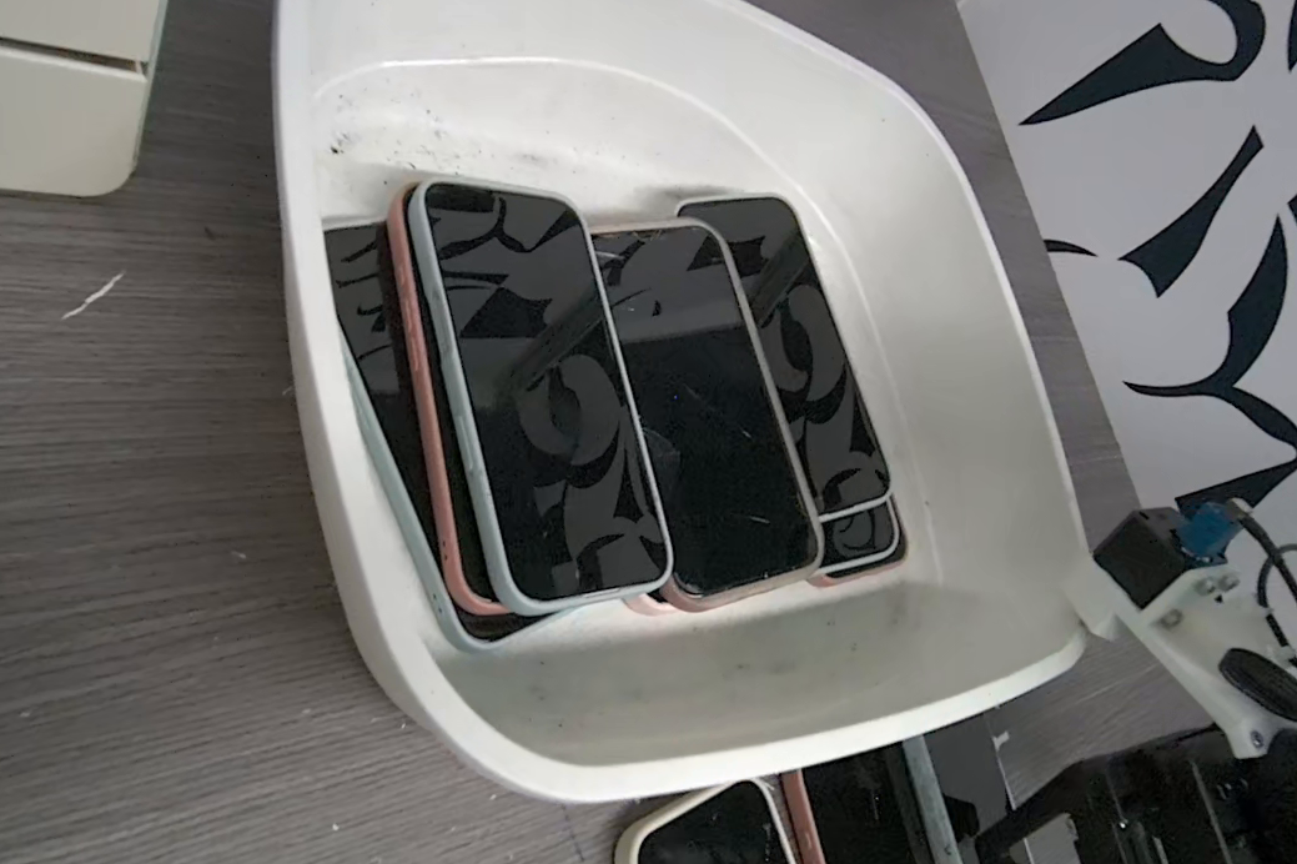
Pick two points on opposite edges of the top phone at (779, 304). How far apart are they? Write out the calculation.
True size ~ 14.6 cm
Edge pixels: (730, 198), (871, 502)
Size in pixels = sqrt((871 - 730)**2 + (502 - 198)**2) = 335 px
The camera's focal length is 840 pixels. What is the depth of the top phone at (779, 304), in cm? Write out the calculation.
Distance = focal length * true size / size in pixels = 840 * 14.6 / 335 = 36.6 cm
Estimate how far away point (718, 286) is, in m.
0.36
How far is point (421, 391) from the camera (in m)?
0.28
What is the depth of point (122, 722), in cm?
22.8
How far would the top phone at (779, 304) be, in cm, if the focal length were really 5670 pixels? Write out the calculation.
Distance = focal length * true size / size in pixels = 5670 * 14.6 / 335 = 247.1 cm
